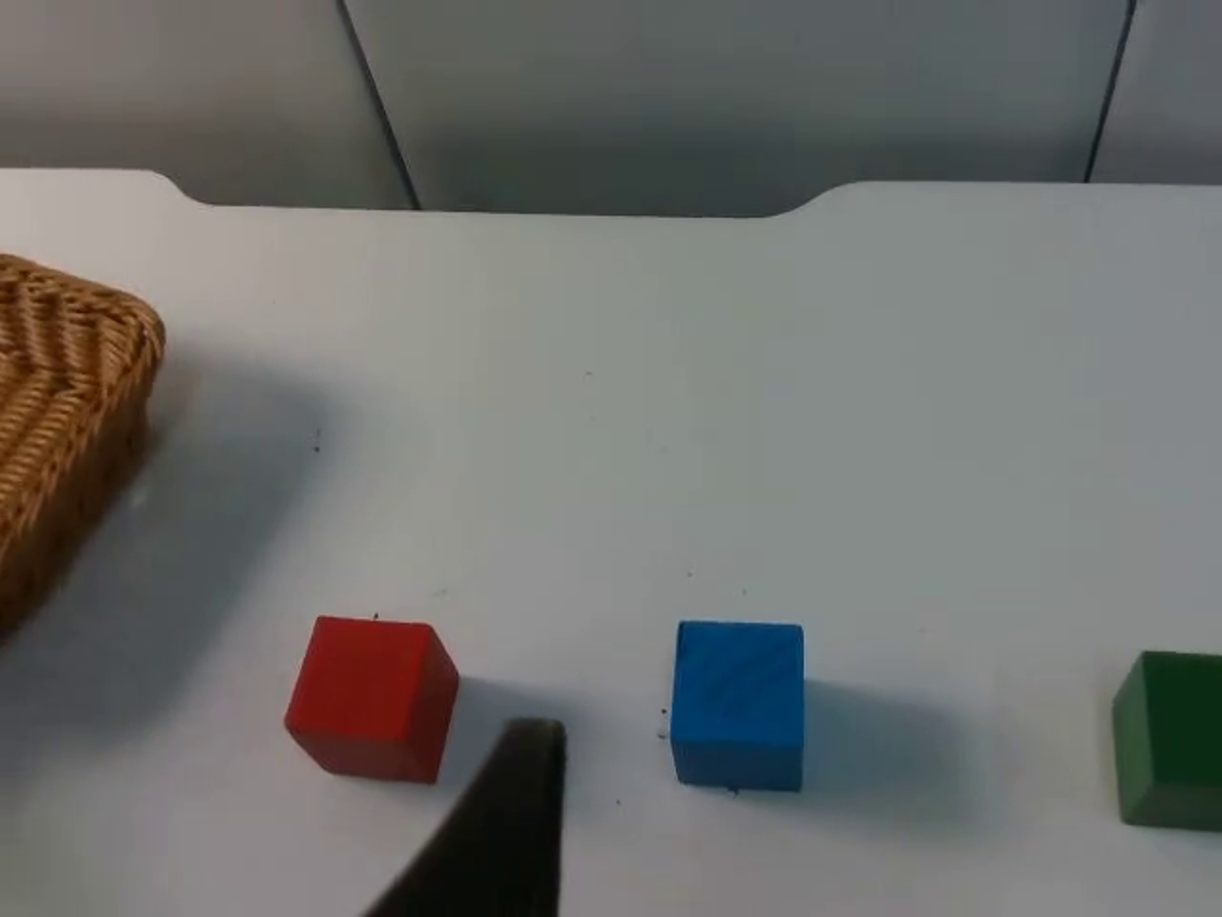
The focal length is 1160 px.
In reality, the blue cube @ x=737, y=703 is forty-nine millimetres wide.
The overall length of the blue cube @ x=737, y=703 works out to seventy millimetres.
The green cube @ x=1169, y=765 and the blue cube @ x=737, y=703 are one hundred forty-eight millimetres apart.
